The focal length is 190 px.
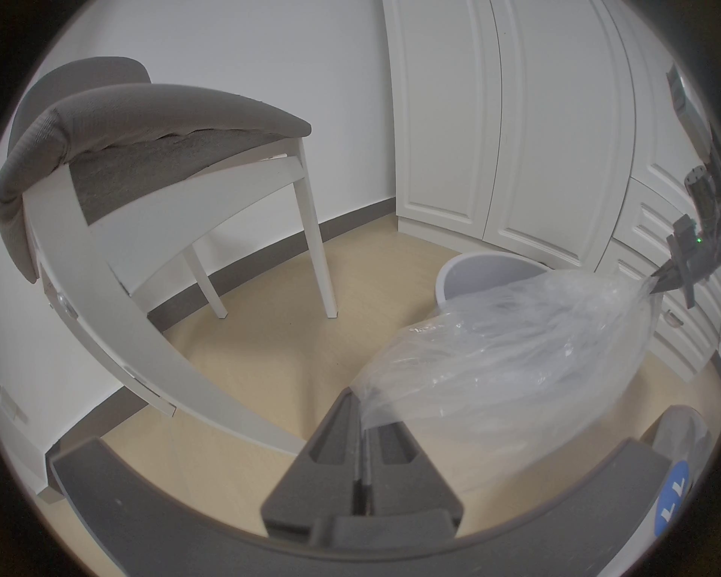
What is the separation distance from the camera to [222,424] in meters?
0.10

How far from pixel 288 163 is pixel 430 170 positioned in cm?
59.1

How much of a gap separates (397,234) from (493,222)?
0.43m

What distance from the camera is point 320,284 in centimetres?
44.7

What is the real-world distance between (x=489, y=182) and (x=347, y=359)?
2.199ft

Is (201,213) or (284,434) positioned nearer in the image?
(201,213)

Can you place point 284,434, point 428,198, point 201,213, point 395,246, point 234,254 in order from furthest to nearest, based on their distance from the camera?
point 395,246 > point 428,198 > point 234,254 > point 284,434 > point 201,213

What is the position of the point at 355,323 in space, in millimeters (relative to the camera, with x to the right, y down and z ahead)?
(-12, 90, 494)

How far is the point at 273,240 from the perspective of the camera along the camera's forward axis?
2.334ft

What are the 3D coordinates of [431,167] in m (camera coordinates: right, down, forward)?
(0.262, -0.446, 0.618)

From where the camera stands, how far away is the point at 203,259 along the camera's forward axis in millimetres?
545

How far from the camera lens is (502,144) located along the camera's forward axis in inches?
15.96

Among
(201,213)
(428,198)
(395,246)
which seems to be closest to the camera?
(201,213)

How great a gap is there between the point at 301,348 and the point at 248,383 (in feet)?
0.49

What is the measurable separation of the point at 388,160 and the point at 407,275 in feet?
2.37

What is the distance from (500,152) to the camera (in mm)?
425

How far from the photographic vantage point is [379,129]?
80.1 centimetres

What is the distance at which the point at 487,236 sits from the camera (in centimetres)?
60.0

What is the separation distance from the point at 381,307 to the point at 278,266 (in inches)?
18.74

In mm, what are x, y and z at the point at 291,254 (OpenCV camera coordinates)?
(-291, -145, 789)

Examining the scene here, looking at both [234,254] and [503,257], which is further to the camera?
[234,254]

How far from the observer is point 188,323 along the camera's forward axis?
1.720 feet

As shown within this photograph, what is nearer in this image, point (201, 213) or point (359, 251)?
point (201, 213)
